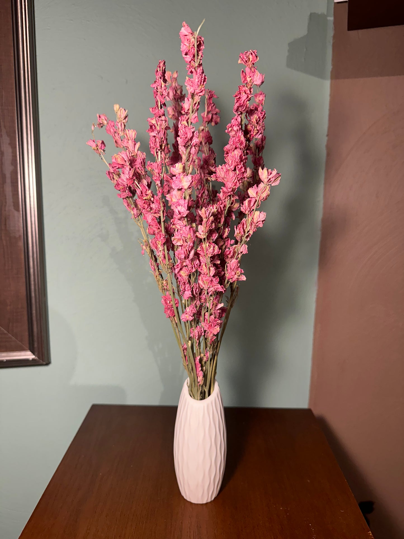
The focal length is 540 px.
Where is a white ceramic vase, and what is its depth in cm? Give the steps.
Location: (200, 445)
Edges: (187, 379), (198, 503)
Apparent span = sqrt((198 - 187)**2 + (503 - 379)**2) = 124 px
True span ~ 20.7 cm
Distance from the camera = focal length * true span / apparent span = 540 * 20.7 / 124 = 90.1 cm
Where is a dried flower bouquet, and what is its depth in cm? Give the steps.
Location: (194, 200)
Edges: (186, 25), (200, 397)
Apparent span = sqrt((200 - 186)**2 + (397 - 25)**2) = 372 px
True span ~ 57.6 cm
Distance from the camera = focal length * true span / apparent span = 540 * 57.6 / 372 = 83.6 cm
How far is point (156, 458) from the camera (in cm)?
103.5
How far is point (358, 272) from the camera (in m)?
1.102
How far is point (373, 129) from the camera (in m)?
1.047
